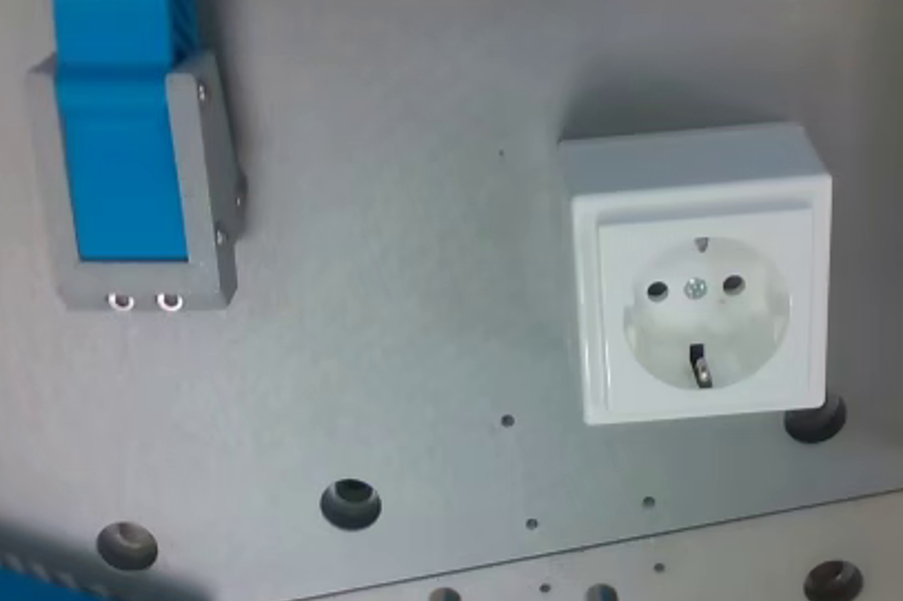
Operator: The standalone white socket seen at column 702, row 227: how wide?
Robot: Approx. 6.0 cm.
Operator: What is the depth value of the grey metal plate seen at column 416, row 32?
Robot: Approx. 34.1 cm.
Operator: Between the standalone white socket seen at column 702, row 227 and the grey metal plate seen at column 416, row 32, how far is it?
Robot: Approx. 9.1 cm.
